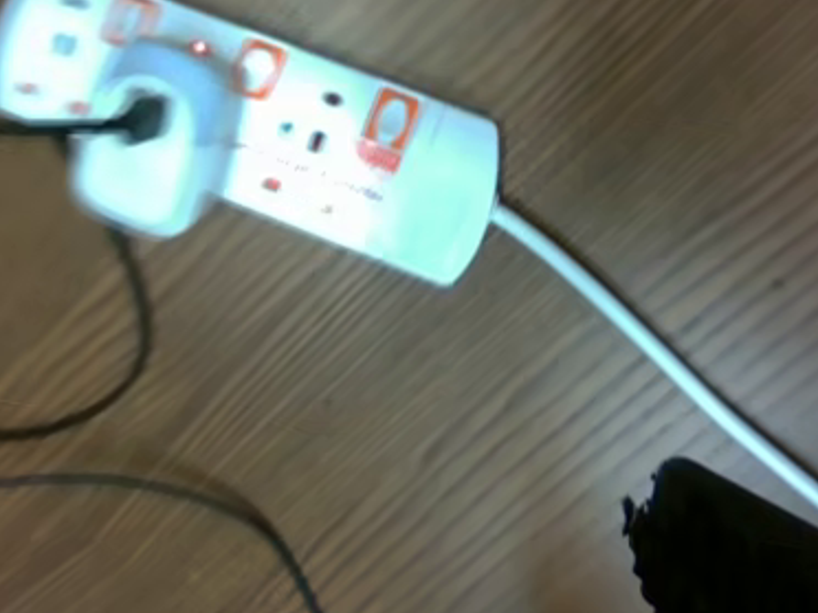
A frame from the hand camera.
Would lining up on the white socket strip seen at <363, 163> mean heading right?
yes

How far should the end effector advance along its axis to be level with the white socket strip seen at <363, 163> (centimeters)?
roughly 18.3 cm

